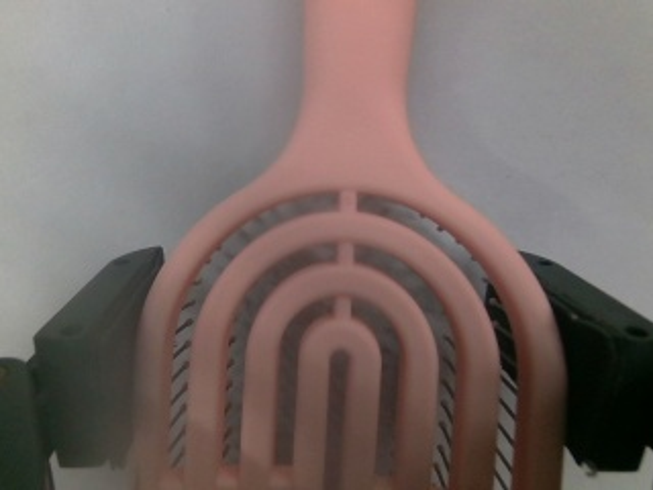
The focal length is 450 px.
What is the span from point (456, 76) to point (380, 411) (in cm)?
7.8

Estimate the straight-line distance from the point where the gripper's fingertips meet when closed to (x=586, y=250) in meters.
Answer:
0.07

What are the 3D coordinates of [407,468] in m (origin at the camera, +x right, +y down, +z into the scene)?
(0.012, 0.034, 0.068)

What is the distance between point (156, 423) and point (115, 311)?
0.065 feet

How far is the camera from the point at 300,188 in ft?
0.24

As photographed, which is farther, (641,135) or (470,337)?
(641,135)

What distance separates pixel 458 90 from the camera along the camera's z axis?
0.352 ft

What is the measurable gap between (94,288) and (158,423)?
0.98 inches

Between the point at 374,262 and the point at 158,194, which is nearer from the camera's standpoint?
the point at 374,262

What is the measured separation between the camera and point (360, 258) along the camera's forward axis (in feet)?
0.24

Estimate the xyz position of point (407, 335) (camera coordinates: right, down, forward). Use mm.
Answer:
(12, 14, 70)

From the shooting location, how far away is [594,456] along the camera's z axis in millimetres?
68

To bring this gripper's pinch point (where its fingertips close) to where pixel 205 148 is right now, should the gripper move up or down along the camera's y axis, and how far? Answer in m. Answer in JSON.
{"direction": "up", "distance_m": 0.030}

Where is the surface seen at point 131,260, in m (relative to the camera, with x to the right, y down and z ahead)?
(-0.038, 0.003, 0.083)

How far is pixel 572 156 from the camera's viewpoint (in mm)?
110

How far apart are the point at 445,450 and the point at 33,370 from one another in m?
0.06

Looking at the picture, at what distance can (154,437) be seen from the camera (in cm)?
7.0

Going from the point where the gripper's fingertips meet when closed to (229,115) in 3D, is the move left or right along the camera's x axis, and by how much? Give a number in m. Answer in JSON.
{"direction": "left", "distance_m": 0.021}

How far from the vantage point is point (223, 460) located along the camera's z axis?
0.07 m

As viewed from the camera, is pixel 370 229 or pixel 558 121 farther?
pixel 558 121

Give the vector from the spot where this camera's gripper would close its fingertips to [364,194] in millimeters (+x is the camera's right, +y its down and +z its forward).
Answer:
(8, -15, -38)

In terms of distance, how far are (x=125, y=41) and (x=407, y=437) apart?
104 millimetres

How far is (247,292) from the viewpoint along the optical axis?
73mm

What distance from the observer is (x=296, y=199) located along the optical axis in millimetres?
73
